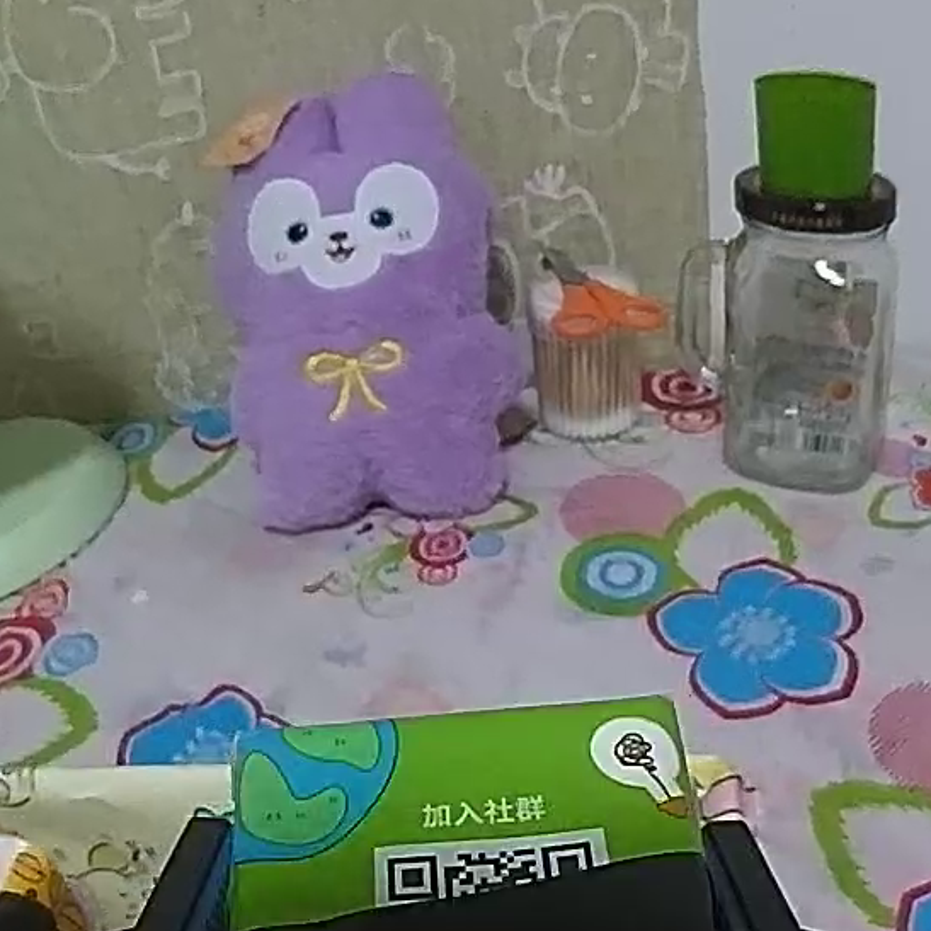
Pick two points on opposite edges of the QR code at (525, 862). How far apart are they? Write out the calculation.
Physical span ≈ 2.3 cm
Opposite edges: (376, 876), (607, 855)
Apparent span = √((607 - 376)² + (876 - 855)²) = 232 px
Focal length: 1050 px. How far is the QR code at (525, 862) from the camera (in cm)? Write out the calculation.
Depth = focal length · physical span / apparent span = 1050 · 2.3 / 232 = 10.4 cm
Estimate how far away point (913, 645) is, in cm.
37.6
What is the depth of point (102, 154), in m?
0.514
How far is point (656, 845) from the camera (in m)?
0.102
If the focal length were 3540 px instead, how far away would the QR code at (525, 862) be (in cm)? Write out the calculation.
Depth = focal length · physical span / apparent span = 3540 · 2.3 / 232 = 35.1 cm
